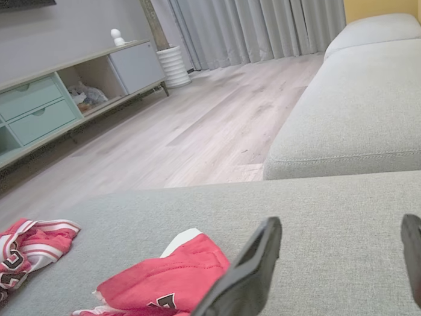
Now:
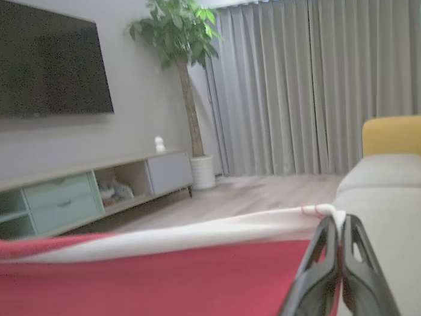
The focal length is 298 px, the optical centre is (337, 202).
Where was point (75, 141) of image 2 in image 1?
[25, 43]
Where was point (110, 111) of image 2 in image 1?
[51, 2]
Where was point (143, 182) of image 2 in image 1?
[113, 82]
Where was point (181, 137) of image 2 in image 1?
[139, 27]
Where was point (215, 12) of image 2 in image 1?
out of view
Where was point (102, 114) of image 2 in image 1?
[43, 7]
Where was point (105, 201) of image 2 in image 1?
[80, 106]
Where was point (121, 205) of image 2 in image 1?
[98, 109]
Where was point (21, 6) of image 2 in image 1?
out of view
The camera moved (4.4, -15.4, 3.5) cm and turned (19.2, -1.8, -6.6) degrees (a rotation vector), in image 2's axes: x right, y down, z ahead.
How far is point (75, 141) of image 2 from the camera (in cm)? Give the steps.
Match in image 1: (25, 43)
Lens distortion: too large to triangulate
Depth ≈ 223.5 cm
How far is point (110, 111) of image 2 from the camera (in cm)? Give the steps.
Match in image 1: (51, 2)
Lens distortion: too large to triangulate
Depth ≈ 243.4 cm
